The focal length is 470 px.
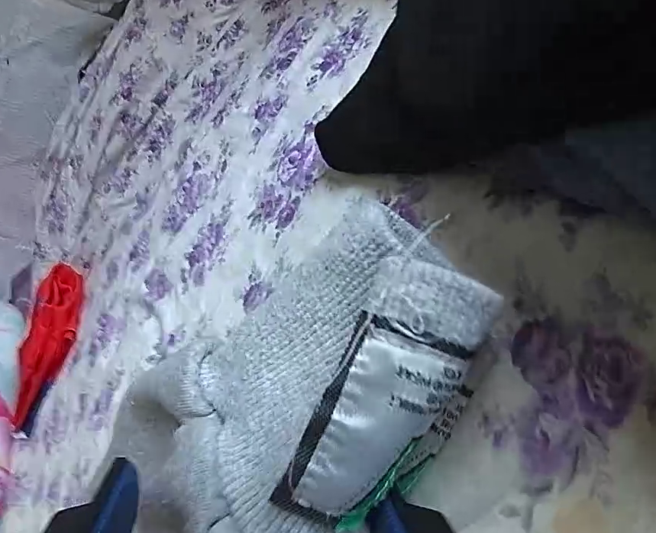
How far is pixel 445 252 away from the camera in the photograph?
6.27 inches

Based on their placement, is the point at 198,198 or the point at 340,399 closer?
the point at 340,399

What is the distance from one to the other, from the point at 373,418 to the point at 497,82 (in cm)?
9.0

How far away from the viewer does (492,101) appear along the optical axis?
0.386 feet

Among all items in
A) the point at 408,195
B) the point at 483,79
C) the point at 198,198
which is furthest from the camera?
the point at 198,198

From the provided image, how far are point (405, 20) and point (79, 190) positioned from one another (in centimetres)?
61.9

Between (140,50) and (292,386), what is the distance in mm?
615

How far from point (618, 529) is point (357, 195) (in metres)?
0.17

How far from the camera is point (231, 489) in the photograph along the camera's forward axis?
0.11m

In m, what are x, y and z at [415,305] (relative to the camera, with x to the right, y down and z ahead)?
(0.020, 0.008, 0.103)

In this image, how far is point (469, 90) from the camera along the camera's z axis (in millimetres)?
124

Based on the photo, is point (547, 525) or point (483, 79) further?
point (483, 79)

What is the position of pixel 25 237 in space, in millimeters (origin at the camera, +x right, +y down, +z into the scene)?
(-564, -76, 759)

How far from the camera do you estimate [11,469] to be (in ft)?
1.71

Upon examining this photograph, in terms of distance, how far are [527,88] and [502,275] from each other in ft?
0.19

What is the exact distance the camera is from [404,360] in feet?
0.33

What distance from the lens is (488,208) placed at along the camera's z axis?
0.15 meters

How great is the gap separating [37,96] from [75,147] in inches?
4.85

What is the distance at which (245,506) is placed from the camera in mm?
108

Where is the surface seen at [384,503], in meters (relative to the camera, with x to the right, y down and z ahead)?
(0.015, 0.054, 0.100)

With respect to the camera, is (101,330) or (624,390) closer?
(624,390)

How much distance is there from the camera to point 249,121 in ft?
1.16

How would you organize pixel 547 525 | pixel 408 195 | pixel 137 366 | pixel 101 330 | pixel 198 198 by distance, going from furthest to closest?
pixel 101 330 > pixel 198 198 > pixel 137 366 > pixel 408 195 > pixel 547 525
